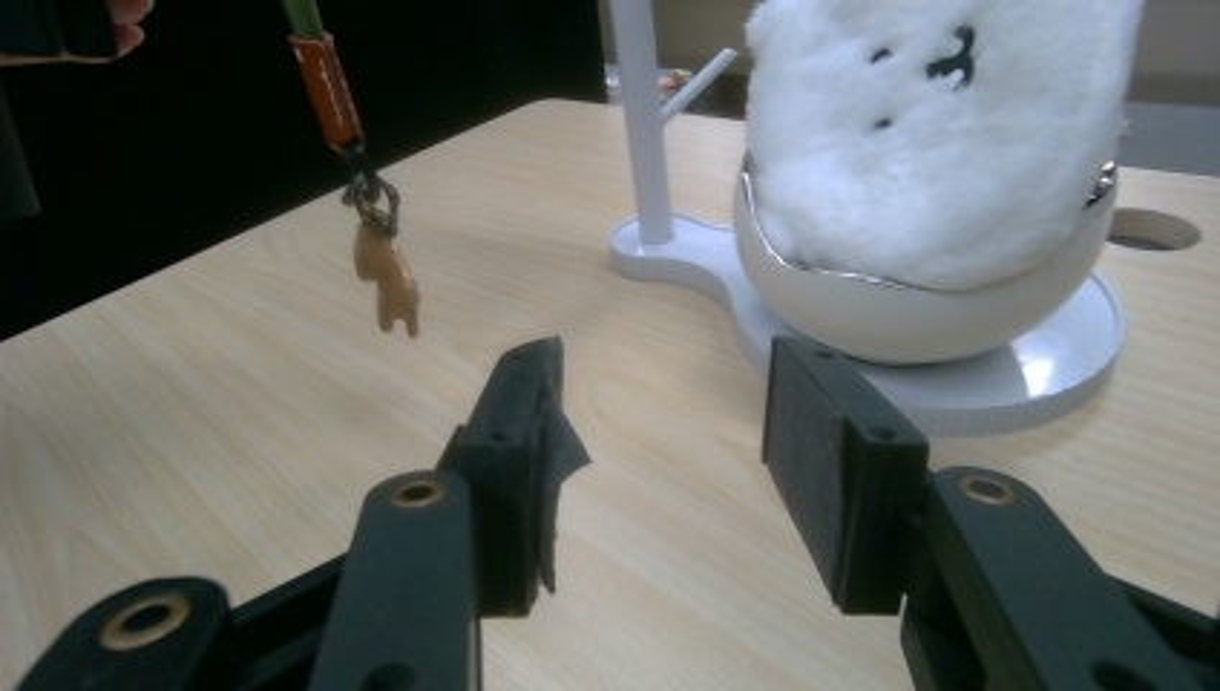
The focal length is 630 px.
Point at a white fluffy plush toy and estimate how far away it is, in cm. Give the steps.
Position in the image: (933, 119)
Edges: (749, 145), (1114, 145)
Apparent size = 1114 − 749 = 365 px
Real size ≈ 11.9 cm
Depth = focal length × real size ÷ apparent size = 630 × 11.9 ÷ 365 = 20.5 cm
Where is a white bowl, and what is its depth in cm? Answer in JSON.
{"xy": [890, 323], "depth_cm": 21.6}
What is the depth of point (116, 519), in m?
0.27
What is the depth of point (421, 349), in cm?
33.9
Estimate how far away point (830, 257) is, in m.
0.22
